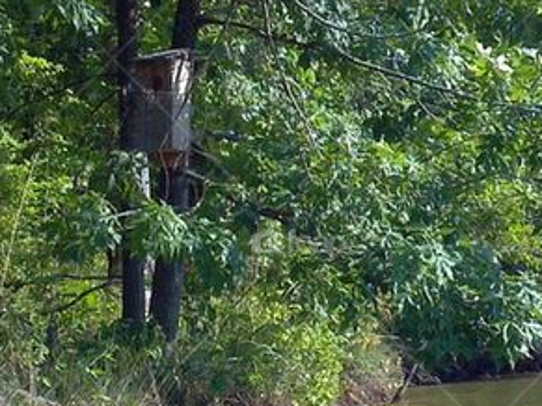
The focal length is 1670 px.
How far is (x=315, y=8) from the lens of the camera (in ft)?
53.4

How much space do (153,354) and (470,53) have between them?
13.6ft

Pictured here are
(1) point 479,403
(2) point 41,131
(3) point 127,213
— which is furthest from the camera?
(1) point 479,403

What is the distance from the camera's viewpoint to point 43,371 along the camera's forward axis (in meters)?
14.3

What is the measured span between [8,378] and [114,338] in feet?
7.30

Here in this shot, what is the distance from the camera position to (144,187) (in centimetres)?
1499

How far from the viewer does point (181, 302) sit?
17.4 metres

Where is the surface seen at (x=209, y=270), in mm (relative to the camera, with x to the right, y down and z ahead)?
(-525, 580, 14268)

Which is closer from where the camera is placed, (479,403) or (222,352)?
(222,352)

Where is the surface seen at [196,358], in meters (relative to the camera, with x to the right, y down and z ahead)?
(-0.73, 1.51, 16.29)

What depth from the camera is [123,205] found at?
50.0 ft

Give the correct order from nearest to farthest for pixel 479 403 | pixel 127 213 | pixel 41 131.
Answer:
pixel 127 213 < pixel 41 131 < pixel 479 403

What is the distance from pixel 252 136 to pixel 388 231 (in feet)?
5.46

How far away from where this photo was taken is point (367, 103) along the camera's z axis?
16.7 meters

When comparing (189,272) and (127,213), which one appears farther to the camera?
(189,272)

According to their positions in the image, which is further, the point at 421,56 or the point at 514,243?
the point at 514,243

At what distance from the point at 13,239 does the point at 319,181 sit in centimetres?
294

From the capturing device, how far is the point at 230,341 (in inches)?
667

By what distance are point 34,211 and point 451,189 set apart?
3.99 m

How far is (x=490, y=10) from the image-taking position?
16482 millimetres

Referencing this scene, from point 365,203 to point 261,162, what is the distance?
1.04m

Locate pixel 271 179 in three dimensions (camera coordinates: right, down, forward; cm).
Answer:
(0, -21, 1513)

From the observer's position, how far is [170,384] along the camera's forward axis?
51.9ft
